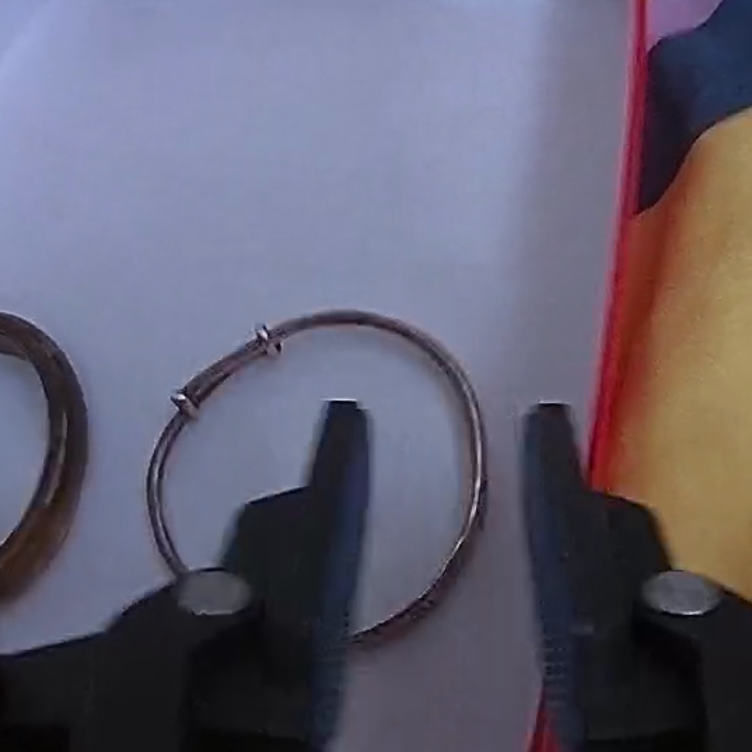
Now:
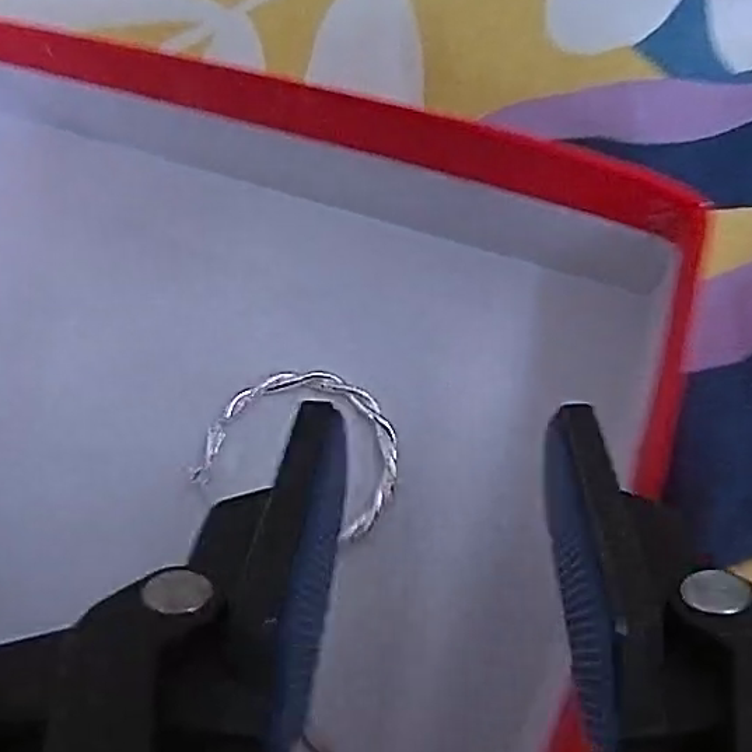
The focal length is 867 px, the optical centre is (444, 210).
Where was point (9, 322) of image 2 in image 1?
[116, 120]
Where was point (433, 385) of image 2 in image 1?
[469, 77]
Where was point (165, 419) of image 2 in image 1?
[259, 145]
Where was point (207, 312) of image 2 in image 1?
[282, 72]
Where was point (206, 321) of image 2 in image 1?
[282, 77]
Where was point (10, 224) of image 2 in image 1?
[107, 60]
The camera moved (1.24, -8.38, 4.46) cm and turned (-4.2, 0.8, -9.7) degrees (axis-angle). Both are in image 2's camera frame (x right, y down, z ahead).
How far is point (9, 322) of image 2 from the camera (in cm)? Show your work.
Match in image 1: (116, 120)
Lens distortion: too large to triangulate
Depth ≈ 18.3 cm
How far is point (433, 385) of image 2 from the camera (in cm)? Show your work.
Match in image 1: (469, 77)
Lens distortion: small
Without the rotation = (469, 77) rotated by (4.2, -0.8, 9.7) degrees = (485, 17)
Parallax in y = 17 − 385 = -368 px
Pixels from centre = 17 − 210 = -193 px
Depth = (focal length × move down − pixels from centre × move ahead) ÷ parallax = (867 × (-8.38) − (-193) × 4.46) ÷ (-368) = (-7265.46 − (-860.78)) ÷ (-368) = -6404.68 ÷ (-368) = 17.4 cm
